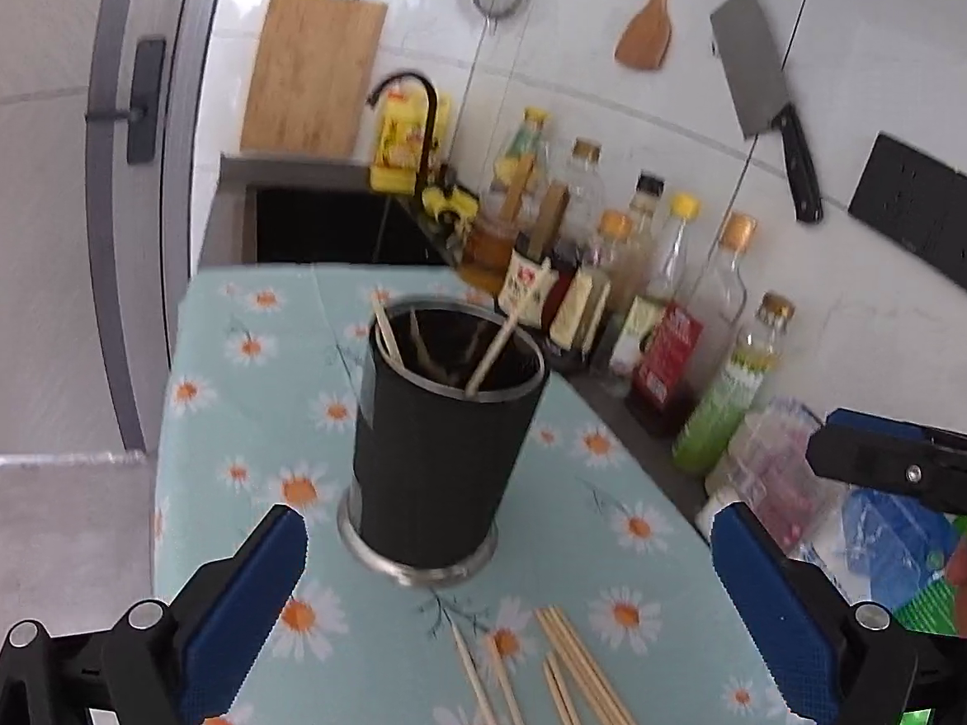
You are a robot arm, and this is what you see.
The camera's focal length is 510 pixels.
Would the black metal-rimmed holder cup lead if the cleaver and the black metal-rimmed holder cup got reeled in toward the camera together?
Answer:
Yes.
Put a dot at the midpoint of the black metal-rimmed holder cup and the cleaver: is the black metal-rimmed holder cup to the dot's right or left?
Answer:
Left.
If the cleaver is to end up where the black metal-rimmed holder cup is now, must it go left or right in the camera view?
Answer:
Left.
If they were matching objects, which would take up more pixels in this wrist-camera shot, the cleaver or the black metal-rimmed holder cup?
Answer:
The black metal-rimmed holder cup.
